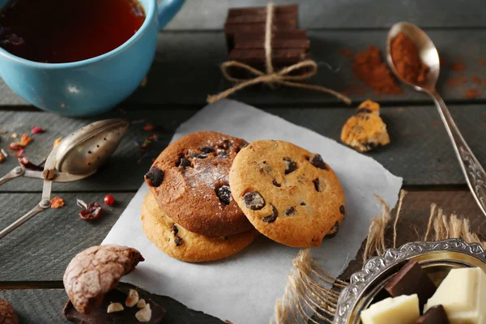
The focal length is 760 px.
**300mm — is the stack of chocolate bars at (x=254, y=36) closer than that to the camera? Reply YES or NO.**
NO

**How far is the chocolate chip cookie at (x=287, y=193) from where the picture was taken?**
400mm

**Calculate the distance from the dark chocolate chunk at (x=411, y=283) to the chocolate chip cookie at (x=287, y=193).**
84mm

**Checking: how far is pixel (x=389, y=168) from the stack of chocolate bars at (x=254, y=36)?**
118mm

